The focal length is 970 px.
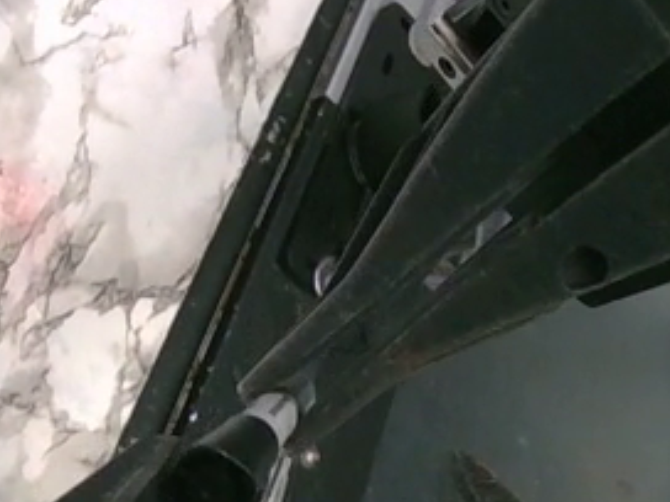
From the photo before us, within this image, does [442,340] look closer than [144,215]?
Yes

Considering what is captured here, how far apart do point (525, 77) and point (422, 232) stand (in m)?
0.036

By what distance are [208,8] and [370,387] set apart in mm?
366

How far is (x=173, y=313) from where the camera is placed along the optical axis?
471 millimetres

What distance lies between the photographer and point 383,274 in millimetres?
188

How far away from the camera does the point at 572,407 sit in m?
0.688

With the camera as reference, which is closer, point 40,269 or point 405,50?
point 40,269

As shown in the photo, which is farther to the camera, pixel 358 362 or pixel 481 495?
pixel 358 362

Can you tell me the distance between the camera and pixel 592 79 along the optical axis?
15.4cm

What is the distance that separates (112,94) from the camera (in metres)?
0.467

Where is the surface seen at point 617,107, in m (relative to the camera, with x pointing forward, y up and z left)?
(0.165, 0.024, -0.047)

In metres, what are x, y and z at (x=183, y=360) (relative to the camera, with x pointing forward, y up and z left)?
(0.471, -0.054, 0.074)

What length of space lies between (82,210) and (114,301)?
44 mm

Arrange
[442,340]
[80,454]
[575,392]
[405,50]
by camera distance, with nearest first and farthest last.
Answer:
[442,340] < [80,454] < [405,50] < [575,392]

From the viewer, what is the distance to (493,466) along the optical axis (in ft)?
2.019

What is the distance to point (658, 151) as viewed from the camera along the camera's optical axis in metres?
0.153

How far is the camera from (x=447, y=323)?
0.608 feet

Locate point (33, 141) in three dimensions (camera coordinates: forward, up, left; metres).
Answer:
(0.435, 0.048, 0.134)

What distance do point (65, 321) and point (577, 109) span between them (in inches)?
12.59

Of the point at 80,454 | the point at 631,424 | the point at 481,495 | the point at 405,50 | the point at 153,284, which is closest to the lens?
the point at 481,495

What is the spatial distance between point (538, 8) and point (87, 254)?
32.6 cm

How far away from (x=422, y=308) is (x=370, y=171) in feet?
1.224

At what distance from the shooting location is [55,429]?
16.43 inches
